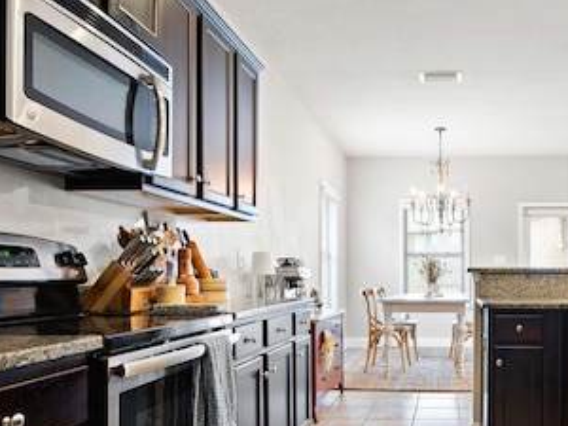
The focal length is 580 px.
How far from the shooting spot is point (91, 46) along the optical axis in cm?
185

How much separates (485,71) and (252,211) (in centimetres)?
225

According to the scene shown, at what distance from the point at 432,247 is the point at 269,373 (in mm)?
5618

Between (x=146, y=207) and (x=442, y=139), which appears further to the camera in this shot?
(x=442, y=139)

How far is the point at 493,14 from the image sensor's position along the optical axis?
11.1 feet

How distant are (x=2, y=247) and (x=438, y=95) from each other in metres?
4.01

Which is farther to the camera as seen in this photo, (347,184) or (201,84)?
(347,184)

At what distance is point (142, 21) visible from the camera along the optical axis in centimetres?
220

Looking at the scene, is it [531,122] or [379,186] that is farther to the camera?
[379,186]

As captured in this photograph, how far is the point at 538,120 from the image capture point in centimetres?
577

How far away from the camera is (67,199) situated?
2401 millimetres

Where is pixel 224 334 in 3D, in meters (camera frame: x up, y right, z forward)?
(-0.42, -0.19, 2.05)

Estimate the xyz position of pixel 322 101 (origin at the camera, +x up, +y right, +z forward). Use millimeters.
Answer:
(1013, 389, 5524)

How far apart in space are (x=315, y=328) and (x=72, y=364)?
2.83 meters

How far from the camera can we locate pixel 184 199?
8.62ft

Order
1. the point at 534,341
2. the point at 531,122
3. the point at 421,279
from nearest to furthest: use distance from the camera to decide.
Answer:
the point at 534,341
the point at 531,122
the point at 421,279

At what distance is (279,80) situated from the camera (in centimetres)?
487

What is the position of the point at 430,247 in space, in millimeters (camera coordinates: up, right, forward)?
(-473, 2070, 7967)

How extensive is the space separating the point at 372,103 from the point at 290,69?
114cm

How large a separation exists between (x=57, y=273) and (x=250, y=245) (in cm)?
205

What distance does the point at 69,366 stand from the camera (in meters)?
1.38

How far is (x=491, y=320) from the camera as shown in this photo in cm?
279

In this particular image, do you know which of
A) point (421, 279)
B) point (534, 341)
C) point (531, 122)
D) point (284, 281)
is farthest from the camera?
point (421, 279)
